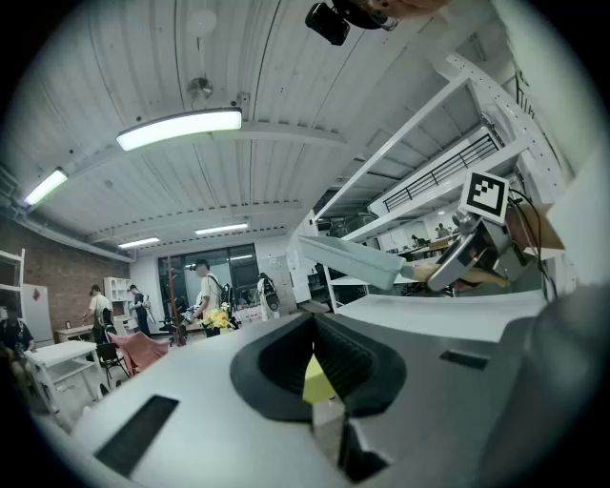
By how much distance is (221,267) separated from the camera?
4290mm

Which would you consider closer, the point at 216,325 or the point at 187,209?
the point at 216,325

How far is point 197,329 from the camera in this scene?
3.32 m

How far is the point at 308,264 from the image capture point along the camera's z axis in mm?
4831

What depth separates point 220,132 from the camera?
42.74 inches

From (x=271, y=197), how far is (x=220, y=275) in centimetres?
315.4

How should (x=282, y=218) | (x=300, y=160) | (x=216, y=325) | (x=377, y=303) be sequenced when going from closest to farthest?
1. (x=216, y=325)
2. (x=377, y=303)
3. (x=300, y=160)
4. (x=282, y=218)

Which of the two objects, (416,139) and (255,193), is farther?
(255,193)

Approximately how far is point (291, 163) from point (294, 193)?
0.92 m

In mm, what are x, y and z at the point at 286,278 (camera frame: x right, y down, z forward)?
(-639, 1116, 4386)

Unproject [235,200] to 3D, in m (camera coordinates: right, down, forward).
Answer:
(-1.446, -0.870, 2.689)

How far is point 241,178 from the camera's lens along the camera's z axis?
214.4 centimetres

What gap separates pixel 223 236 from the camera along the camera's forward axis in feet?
14.12

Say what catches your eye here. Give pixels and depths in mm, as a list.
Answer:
- pan [348, 258]: 217 mm

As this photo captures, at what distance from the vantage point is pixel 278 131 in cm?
132.2

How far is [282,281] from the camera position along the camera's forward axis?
14.181 feet

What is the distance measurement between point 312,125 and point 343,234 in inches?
55.76

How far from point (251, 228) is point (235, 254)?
1088 mm
